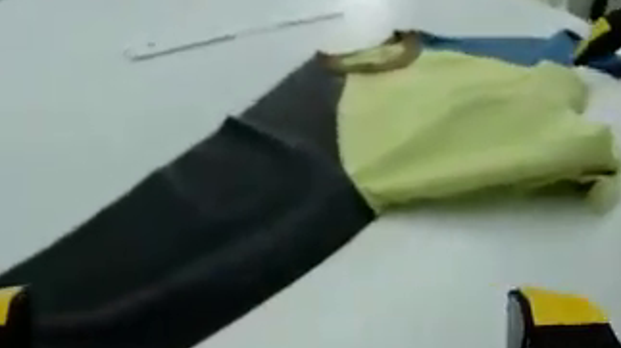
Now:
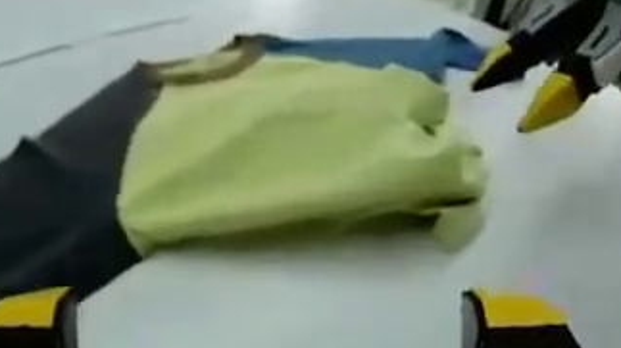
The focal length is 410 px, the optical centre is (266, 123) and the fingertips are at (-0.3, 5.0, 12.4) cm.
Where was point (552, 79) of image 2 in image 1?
out of view
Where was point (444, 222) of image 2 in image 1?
[598, 188]
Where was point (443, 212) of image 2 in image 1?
[599, 179]
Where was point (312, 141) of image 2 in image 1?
[501, 121]
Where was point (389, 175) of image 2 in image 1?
[565, 148]
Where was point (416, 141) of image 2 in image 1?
[577, 123]
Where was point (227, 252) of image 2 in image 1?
[443, 212]
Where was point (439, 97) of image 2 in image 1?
[582, 88]
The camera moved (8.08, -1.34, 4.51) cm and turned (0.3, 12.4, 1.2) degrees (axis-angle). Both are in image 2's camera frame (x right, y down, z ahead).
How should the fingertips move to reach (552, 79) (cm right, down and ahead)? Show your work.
Match in image 1: out of view, so can't triangulate
Estimated depth ~ 19.9 cm
Right of the camera ~ 17.0 cm
Down from the camera ~ -2.6 cm
From the fingertips = (right, down, depth) - fingertips = (17.0, -2.6, 19.9) - (-0.3, 5.0, 12.4) = (17.3, -7.6, 7.5) cm
Would the fingertips close on that exact spot? no
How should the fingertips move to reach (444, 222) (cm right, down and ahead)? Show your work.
Match in image 1: (598, 188)
Lens distortion: too large to triangulate
Estimated depth ~ 21.9 cm
Right of the camera ~ 10.4 cm
Down from the camera ~ 5.8 cm
From the fingertips = (right, down, depth) - fingertips = (10.4, 5.8, 21.9) - (-0.3, 5.0, 12.4) = (10.7, 0.8, 9.5) cm
Would the fingertips close on that exact spot? no
